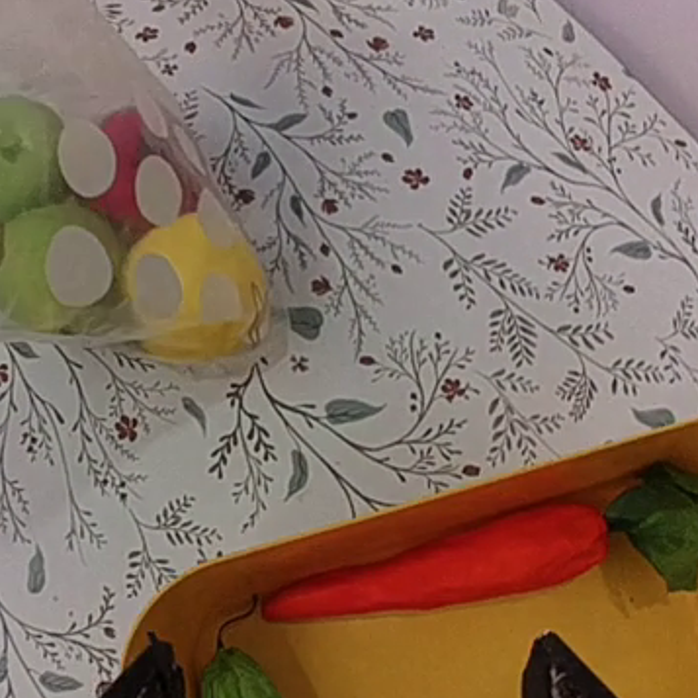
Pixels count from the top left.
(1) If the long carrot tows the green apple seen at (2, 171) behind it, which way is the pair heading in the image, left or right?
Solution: Right.
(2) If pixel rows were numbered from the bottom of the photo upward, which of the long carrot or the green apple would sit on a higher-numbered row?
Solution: The green apple.
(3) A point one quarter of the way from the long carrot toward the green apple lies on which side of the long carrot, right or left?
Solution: Left.
